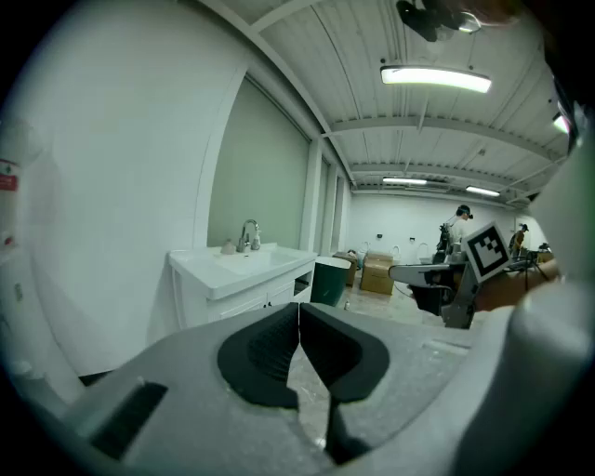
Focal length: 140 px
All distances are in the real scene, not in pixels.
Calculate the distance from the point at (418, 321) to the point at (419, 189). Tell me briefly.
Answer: 4.47 m or so.
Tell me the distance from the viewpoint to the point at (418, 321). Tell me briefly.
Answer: Close to 1.41 m.
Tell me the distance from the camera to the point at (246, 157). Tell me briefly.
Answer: Estimated at 1.20 m.
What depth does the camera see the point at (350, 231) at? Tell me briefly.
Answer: 5.21 m.
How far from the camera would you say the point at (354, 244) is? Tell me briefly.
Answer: I'd say 5.15 m.
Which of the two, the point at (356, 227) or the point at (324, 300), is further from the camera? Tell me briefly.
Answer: The point at (356, 227) is further.
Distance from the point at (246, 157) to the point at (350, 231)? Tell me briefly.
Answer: 4.75 m or so.
